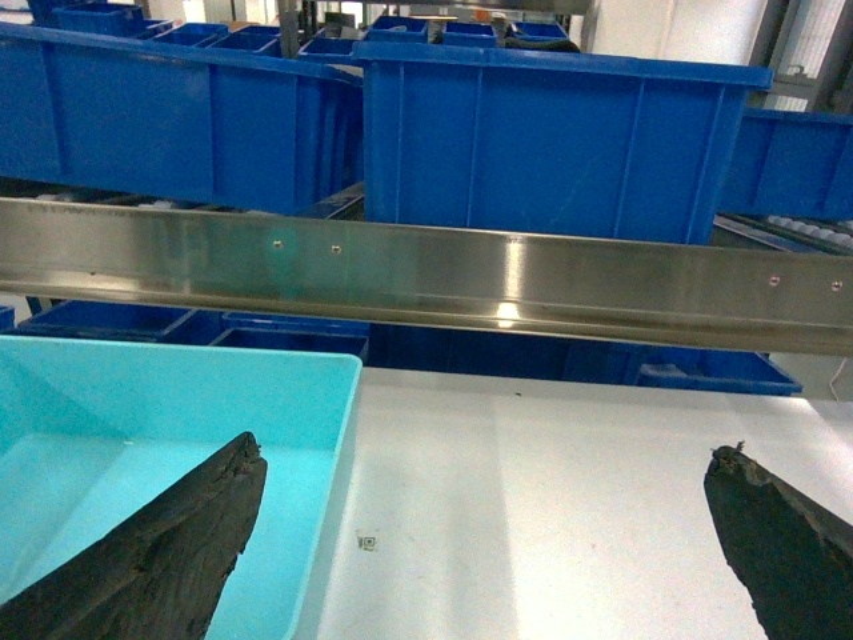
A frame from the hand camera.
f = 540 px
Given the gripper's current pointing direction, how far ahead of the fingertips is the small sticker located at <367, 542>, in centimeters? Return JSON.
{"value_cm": 19.2}
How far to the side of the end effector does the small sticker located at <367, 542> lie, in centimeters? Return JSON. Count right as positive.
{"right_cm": -6.5}
